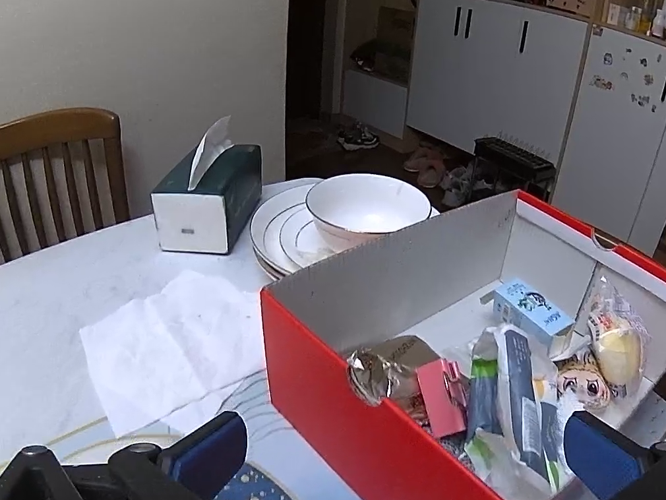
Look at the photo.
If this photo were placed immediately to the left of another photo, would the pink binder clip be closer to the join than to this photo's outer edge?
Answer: yes
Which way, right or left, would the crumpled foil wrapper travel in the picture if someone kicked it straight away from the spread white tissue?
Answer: right
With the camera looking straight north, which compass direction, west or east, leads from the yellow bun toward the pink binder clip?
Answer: west
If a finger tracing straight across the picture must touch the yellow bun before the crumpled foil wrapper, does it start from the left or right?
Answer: right
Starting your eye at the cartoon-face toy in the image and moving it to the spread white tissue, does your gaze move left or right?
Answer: left
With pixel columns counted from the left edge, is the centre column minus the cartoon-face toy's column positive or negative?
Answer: negative
